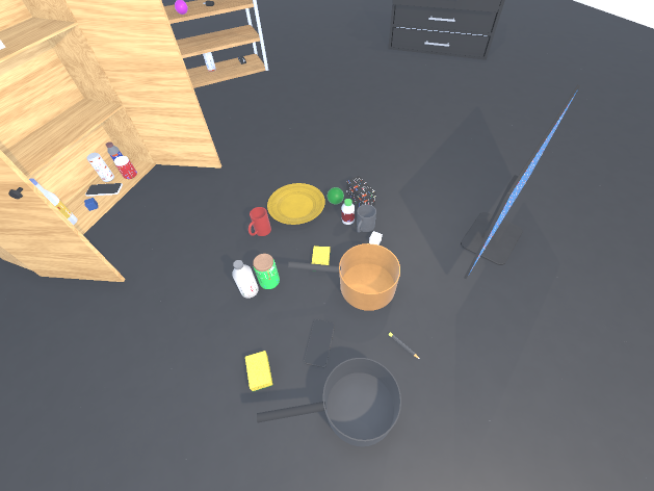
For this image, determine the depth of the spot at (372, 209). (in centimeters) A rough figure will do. 133cm
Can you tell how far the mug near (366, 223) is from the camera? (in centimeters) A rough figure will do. 130cm
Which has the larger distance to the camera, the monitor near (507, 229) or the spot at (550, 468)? the monitor near (507, 229)
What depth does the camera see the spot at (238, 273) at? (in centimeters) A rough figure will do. 108cm
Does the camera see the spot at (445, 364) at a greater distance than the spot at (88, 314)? no
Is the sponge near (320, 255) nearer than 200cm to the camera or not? yes
